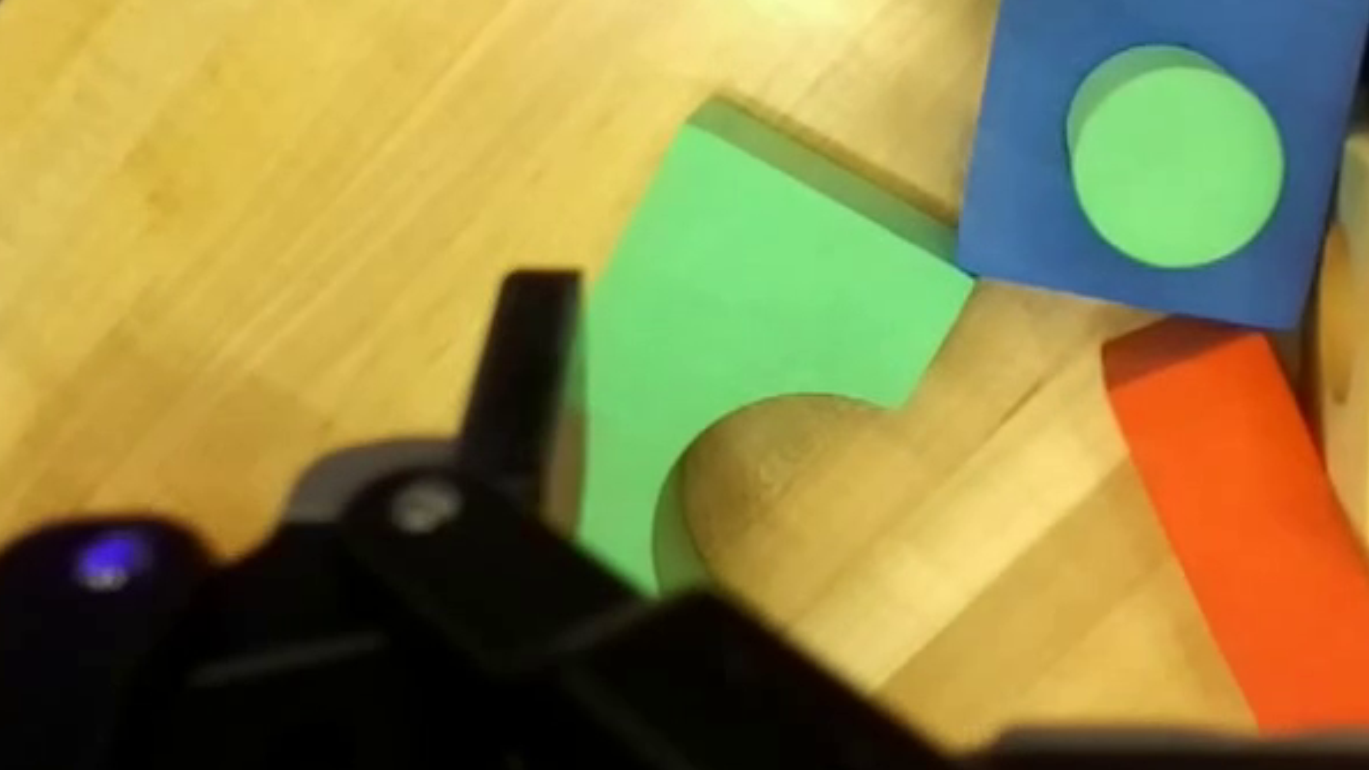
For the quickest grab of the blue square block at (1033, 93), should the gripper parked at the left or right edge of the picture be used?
right
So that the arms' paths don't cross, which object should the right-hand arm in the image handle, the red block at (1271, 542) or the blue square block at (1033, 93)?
the red block
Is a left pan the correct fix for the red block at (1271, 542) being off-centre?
no
